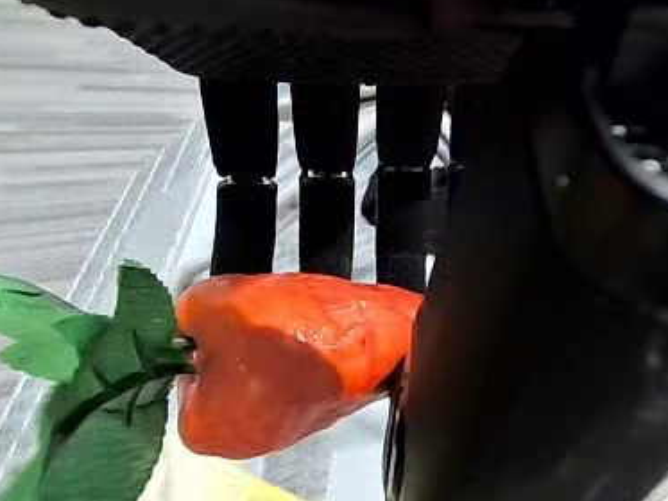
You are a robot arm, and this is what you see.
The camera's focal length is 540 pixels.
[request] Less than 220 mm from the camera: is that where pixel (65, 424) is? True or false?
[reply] True.
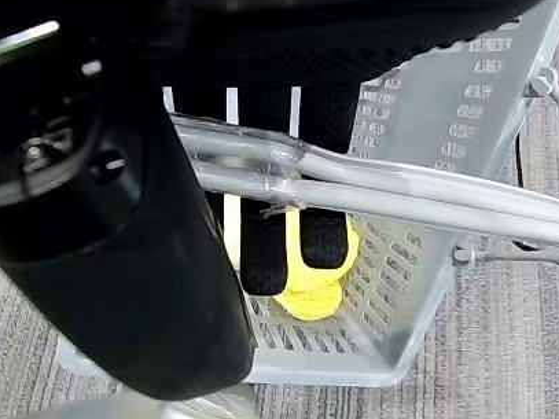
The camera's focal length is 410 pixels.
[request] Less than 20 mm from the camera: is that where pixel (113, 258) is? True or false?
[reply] False.
